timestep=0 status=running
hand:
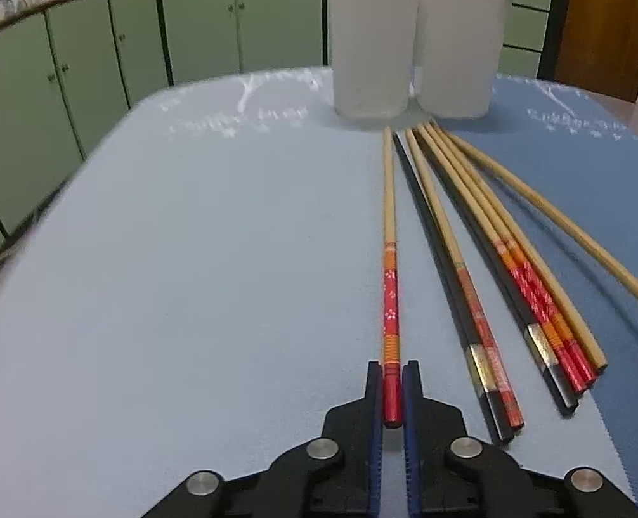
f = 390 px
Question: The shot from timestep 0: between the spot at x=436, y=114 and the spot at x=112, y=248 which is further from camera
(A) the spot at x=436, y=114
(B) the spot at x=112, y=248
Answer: A

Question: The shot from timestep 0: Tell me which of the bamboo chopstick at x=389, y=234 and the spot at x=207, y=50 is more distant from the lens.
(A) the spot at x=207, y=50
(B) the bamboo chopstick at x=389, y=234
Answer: A

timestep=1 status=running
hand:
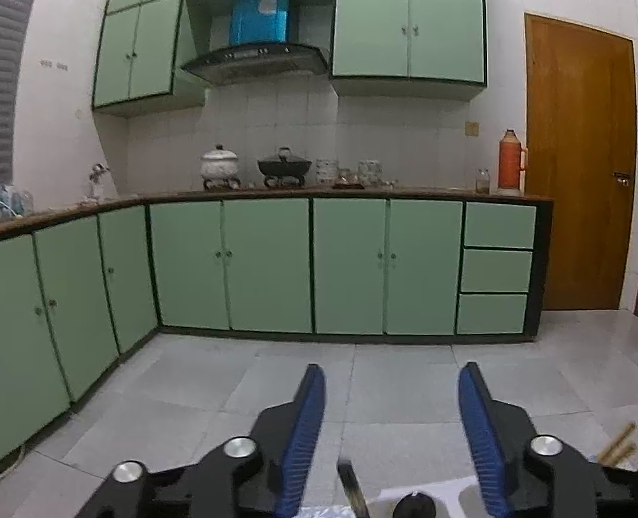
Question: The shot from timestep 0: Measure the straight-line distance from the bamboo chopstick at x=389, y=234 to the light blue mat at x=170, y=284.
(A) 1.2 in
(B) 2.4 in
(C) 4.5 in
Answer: C

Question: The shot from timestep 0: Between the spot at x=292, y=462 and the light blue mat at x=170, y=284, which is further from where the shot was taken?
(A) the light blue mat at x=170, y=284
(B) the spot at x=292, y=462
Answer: A

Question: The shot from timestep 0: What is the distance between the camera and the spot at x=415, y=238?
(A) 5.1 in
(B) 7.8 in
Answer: B

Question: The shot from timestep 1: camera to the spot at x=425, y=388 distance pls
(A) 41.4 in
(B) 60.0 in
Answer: B

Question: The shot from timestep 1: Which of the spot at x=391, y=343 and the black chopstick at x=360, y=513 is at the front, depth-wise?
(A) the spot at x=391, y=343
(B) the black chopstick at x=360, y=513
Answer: B

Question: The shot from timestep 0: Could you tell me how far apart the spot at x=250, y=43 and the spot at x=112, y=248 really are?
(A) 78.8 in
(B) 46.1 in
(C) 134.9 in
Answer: A

